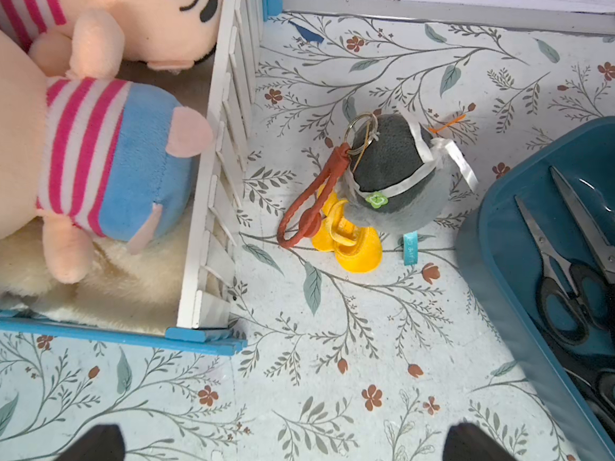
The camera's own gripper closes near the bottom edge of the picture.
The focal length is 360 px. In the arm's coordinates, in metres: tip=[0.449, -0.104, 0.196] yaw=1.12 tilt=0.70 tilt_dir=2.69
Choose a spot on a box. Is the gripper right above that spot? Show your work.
Box: pixel (486, 255)
Going straight down, the gripper lands at: (294, 369)
Offset right in the picture ≈ 0.125 m
Offset up in the picture ≈ 0.070 m
Picture right, in the arm's axes = (cos(yaw), sin(yaw)) = (cos(1.12), sin(1.12)) = (0.436, 0.900)
Picture up, in the arm's axes = (-sin(yaw), cos(yaw)) = (-0.900, 0.436)
Move = offset right · picture right + offset up · picture up = 0.125 · (0.436, 0.900) + 0.070 · (-0.900, 0.436) = (-0.009, 0.143) m
Goal = tip + move = (0.449, -0.104) + (-0.009, 0.143) = (0.440, 0.039) m
Length of the move = √((-0.009)² + 0.143²) = 0.143 m
Lined up (within 0.02 m)? 0.143 ≥ 0.02, so no
